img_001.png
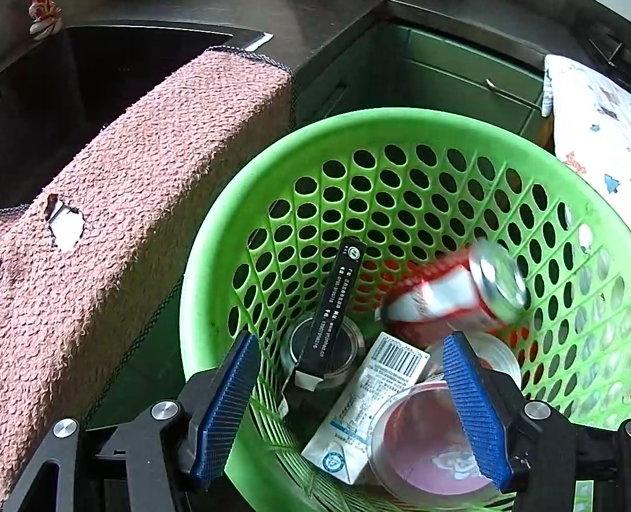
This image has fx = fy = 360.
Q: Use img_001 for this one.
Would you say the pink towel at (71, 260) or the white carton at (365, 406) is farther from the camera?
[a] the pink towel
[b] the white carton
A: [b]
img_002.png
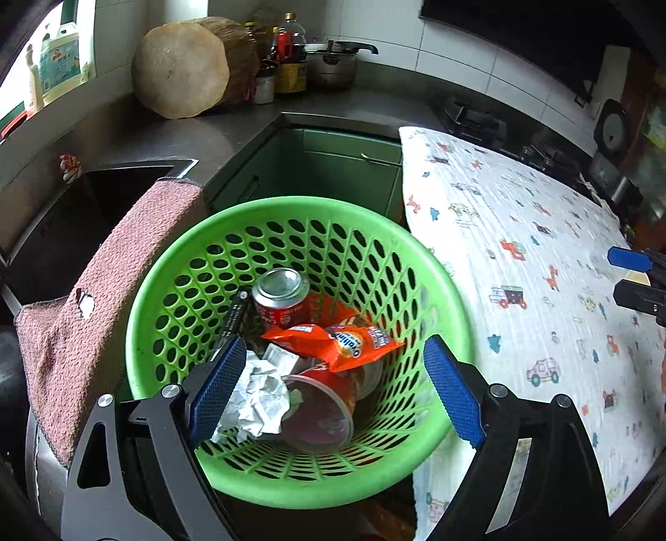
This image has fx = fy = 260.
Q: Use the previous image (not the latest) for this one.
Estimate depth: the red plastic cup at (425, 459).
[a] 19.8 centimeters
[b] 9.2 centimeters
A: [a]
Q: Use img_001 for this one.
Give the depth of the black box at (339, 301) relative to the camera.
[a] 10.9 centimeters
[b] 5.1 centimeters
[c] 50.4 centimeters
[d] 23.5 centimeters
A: [d]
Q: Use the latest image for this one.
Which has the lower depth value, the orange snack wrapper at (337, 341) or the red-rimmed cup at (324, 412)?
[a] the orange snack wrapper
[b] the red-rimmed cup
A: [b]
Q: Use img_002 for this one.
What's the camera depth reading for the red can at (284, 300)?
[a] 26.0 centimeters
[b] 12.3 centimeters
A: [a]
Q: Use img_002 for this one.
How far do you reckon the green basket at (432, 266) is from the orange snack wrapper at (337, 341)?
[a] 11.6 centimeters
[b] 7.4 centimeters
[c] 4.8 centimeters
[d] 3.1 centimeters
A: [a]
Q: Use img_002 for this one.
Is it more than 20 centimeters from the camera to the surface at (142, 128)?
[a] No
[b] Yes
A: [b]
